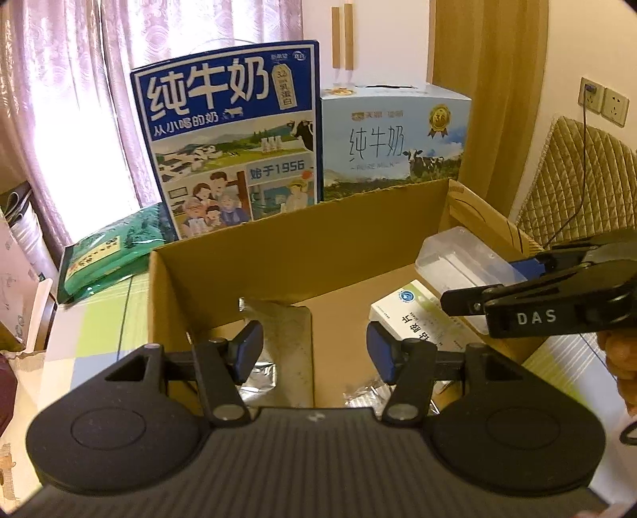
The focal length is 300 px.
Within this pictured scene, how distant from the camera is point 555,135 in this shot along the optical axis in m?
0.60

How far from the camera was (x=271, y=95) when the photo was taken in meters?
0.32

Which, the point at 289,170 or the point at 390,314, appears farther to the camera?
the point at 289,170

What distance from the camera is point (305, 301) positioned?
35.3 cm

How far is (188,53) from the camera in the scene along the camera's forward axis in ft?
3.03

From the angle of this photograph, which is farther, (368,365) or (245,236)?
(368,365)

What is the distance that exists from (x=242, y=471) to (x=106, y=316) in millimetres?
403

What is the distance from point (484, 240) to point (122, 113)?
130.1cm

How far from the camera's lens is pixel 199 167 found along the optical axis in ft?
1.12

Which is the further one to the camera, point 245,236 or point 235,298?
point 235,298

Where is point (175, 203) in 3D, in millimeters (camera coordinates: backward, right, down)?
(-361, -189, -69)

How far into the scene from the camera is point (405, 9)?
18.44 inches

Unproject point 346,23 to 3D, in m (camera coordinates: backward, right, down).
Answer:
(-0.672, 0.089, -0.679)

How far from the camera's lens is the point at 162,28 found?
0.81 metres

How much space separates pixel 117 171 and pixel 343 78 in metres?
1.00

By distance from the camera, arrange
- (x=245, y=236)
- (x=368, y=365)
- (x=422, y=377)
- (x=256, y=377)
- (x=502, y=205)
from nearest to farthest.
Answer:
(x=422, y=377) → (x=256, y=377) → (x=245, y=236) → (x=368, y=365) → (x=502, y=205)

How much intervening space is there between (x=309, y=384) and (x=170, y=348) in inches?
5.31

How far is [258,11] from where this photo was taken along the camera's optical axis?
0.88 meters

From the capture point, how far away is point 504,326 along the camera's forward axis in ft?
0.40

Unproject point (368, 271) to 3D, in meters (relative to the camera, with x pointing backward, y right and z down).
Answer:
(-0.369, 0.064, 0.021)

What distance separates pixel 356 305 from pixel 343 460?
306 mm

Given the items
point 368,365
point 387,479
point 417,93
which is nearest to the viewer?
point 387,479

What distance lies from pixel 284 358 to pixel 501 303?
0.18 m
